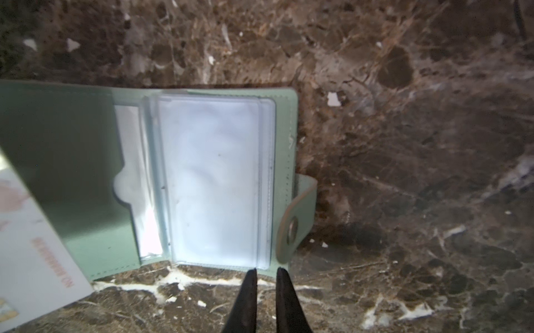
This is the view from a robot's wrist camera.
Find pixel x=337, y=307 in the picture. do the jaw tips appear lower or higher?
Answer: Higher.
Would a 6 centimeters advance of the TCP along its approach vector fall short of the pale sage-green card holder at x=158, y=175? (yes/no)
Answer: No.
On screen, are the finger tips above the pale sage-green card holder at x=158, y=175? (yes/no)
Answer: No.
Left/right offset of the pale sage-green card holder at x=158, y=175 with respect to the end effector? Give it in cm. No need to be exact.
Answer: 6 centimeters left.
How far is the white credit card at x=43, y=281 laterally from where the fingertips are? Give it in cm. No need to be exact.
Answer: 9 centimeters left.
